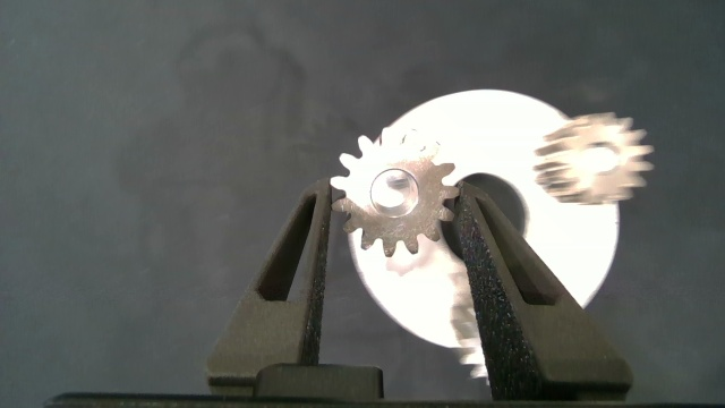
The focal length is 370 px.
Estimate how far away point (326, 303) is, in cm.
20.2
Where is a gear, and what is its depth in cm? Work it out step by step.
Pixel: (593, 163)
Opposite edges: (594, 115), (594, 203)
Apparent span = 203 − 115 = 88 px
Physical span ≈ 4.1 cm
Depth = focal length × physical span ÷ apparent span = 370 × 4.1 ÷ 88 = 17.2 cm
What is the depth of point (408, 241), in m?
0.113
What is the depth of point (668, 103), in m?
0.202
